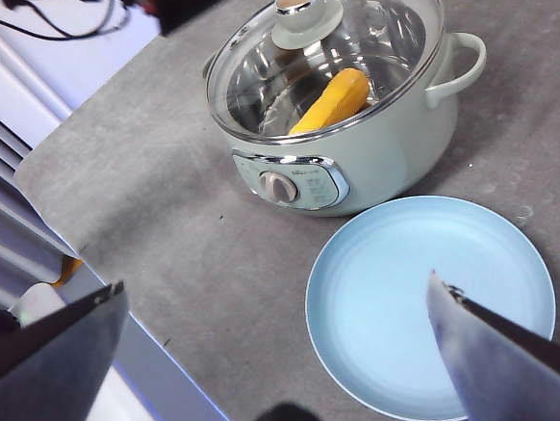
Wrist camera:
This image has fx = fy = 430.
Which sits further from the lens, the steamer @ <369, 162> or the counter @ <187, 239>? Answer in JSON.

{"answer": "counter"}

is point <127, 419> behind point <156, 112> depth-wise
Answer in JSON.

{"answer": false}

How far off is point <132, 156> from whoever took this picture, in millimeters? Answer in JSON.

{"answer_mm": 685}

How much larger is the depth of point <102, 190> than that of point <505, 194>, in millimeters? Answer in JSON.

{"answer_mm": 240}

depth of the corn @ <332, 101>
Give it in millimeters. Answer in JSON.

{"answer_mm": 459}

How far do you reckon the steamer @ <369, 162> is from the corn @ <332, 101>, in millimeters? Answer in JSON.

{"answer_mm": 104}

Guess how far point <374, 229> is from the lens. Give it in millimeters. Answer in JSON.

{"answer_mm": 436}

Could you check if point <0, 32> is closer to the camera than 2000 mm? Answer in JSON.

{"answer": true}

